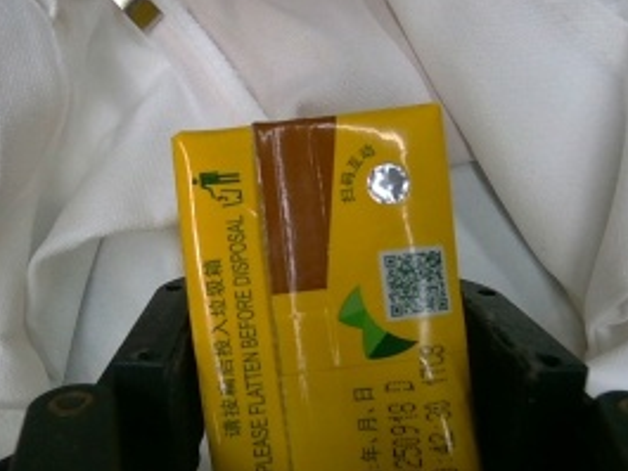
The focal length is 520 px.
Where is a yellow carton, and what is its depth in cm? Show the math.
Position in the image: (316, 195)
Endpoints: (197, 350), (461, 320)
Span in pixels = √((461 - 197)² + (350 - 320)²) = 266 px
Real span ≈ 3.8 cm
Depth = focal length · real span / span in pixels = 520 · 3.8 / 266 = 7.4 cm
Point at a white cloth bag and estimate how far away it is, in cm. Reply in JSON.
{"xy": [605, 86], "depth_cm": 16.0}
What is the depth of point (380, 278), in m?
0.072
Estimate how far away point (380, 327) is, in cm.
7.3
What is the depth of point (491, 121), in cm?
17.0
